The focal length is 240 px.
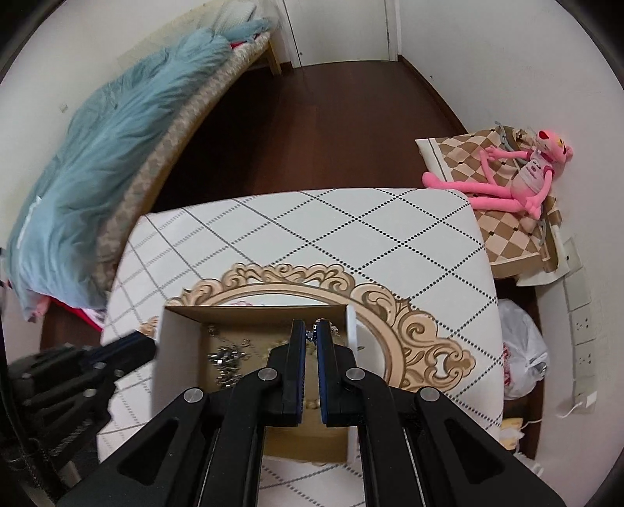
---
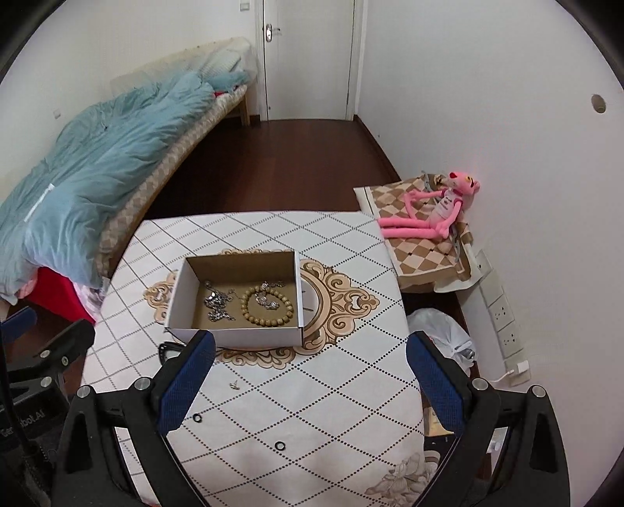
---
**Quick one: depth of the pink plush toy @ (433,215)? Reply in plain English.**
Looking through the camera, the pink plush toy @ (433,215) is about 760 millimetres away.

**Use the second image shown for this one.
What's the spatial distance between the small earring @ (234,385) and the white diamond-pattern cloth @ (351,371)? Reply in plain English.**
The real-world distance between the small earring @ (234,385) and the white diamond-pattern cloth @ (351,371) is approximately 164 millimetres.

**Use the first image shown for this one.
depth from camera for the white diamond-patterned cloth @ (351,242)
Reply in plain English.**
The white diamond-patterned cloth @ (351,242) has a depth from the camera of 272 millimetres.

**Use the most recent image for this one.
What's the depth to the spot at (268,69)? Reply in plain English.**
The camera sees the spot at (268,69) at a depth of 1647 millimetres.

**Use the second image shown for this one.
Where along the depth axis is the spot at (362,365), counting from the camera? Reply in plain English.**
The spot at (362,365) has a depth from the camera of 314 millimetres.

